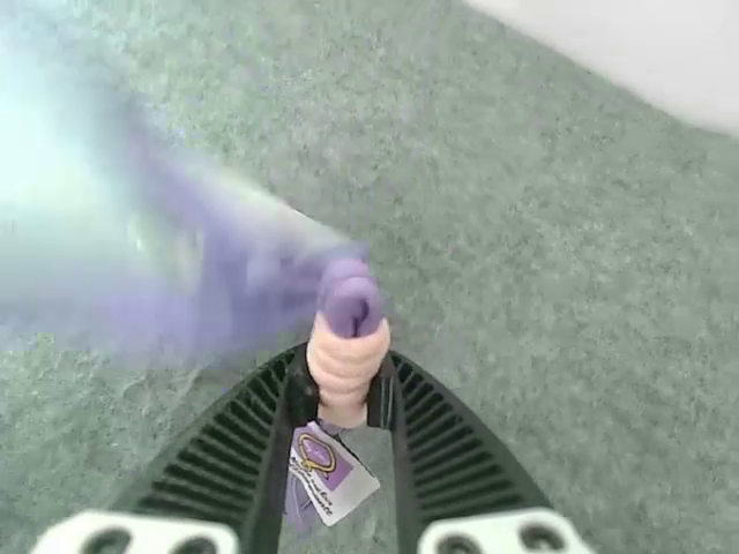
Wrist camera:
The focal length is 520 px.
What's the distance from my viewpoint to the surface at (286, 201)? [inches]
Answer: About 13.3 in.
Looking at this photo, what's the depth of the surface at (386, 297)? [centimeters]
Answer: About 32.0 cm.
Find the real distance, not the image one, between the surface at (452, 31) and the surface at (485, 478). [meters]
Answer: About 0.423 m.
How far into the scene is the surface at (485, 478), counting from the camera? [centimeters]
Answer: About 8.7 cm.
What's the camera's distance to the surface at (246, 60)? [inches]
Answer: About 15.1 in.
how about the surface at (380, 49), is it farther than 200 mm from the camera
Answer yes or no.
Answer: Yes.
